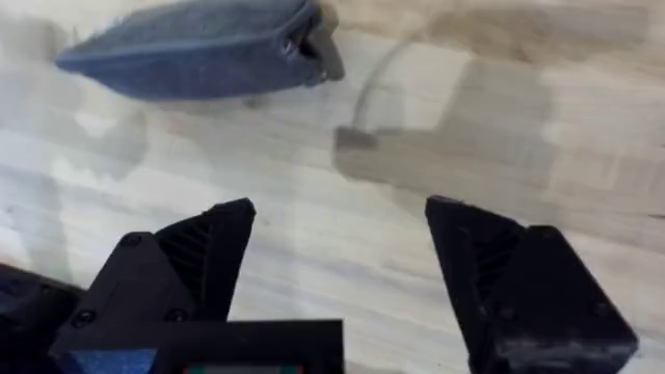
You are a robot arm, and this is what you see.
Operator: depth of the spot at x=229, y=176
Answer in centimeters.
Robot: Around 41.1 cm.
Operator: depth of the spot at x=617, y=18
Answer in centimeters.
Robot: Around 29.8 cm.
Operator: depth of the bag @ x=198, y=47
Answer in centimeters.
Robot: Around 28.1 cm.
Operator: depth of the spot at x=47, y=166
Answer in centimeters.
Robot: Around 46.0 cm.
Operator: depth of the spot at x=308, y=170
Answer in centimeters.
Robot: Around 39.0 cm.
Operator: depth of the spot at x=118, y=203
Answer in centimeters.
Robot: Around 45.2 cm.
